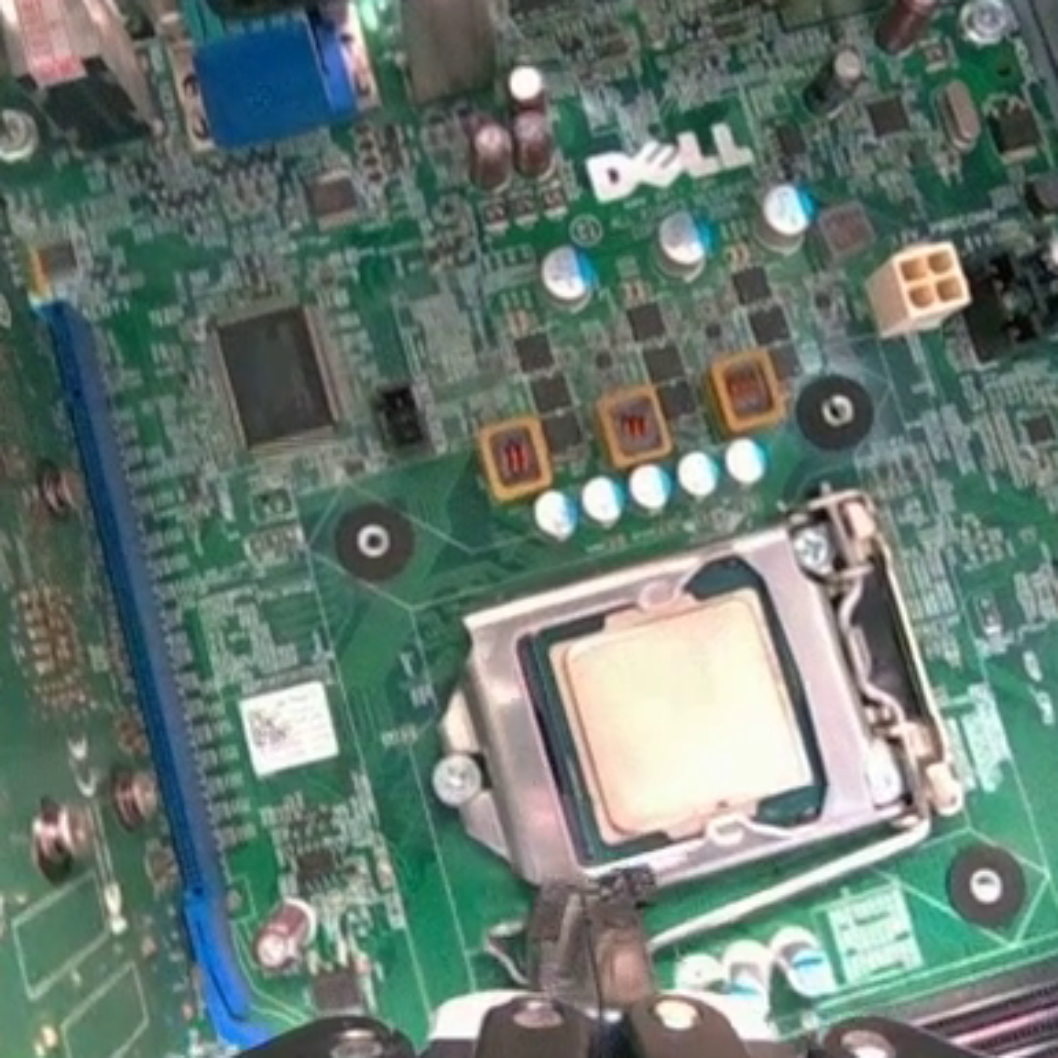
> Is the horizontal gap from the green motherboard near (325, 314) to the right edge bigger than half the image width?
yes
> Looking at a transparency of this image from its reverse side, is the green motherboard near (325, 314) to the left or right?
right
